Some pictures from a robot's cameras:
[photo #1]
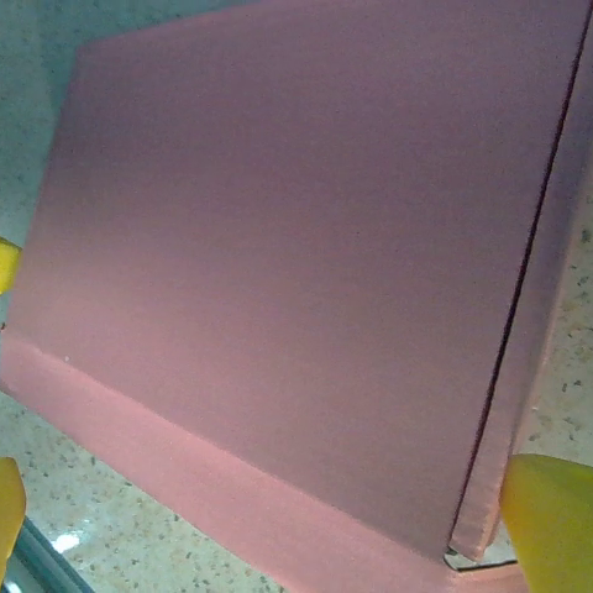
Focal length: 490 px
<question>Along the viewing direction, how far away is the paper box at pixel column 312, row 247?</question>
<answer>~12.1 cm</answer>
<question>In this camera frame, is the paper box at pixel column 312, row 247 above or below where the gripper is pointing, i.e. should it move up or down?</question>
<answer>up</answer>
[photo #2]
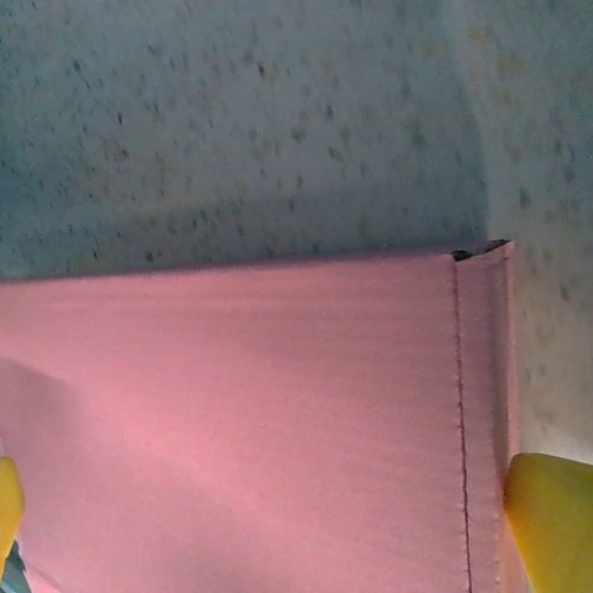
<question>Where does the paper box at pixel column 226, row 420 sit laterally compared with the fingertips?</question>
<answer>left 0.8 cm</answer>
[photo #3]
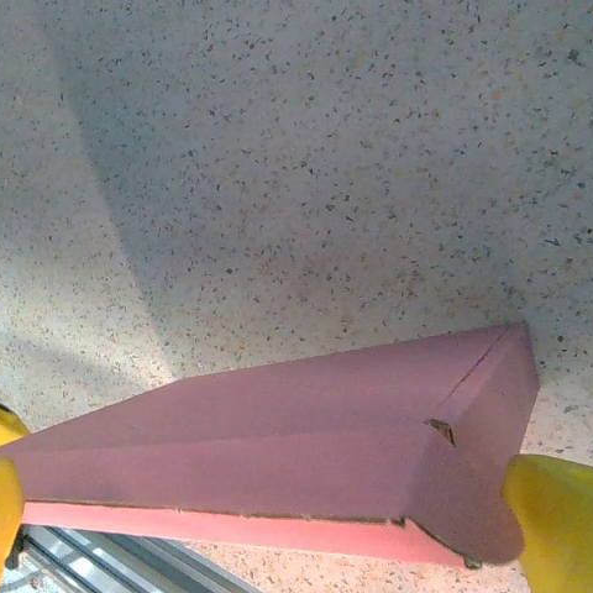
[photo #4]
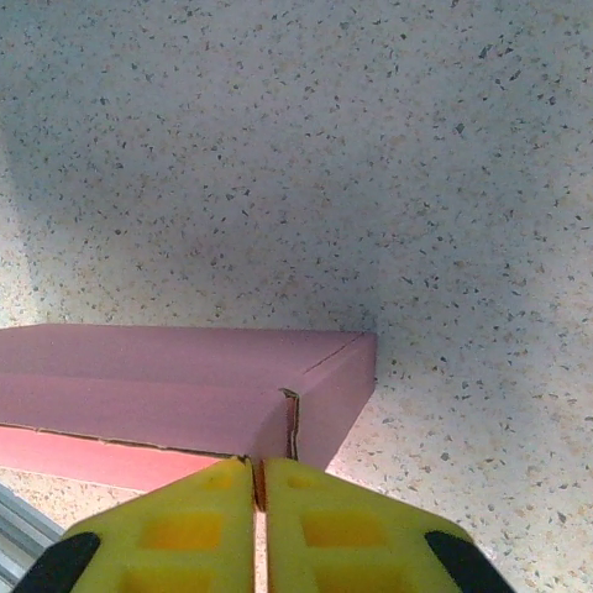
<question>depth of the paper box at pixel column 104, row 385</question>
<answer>~13.6 cm</answer>
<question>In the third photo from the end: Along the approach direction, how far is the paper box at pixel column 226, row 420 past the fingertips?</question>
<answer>~2.6 cm</answer>
